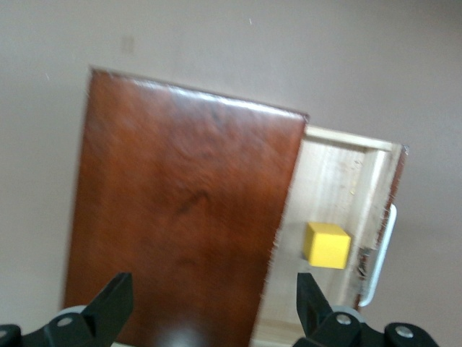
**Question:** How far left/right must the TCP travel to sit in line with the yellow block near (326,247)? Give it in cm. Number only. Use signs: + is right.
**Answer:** 13.7

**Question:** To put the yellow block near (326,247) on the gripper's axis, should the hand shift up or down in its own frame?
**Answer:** down

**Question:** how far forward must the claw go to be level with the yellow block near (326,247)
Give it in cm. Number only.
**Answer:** 21.1

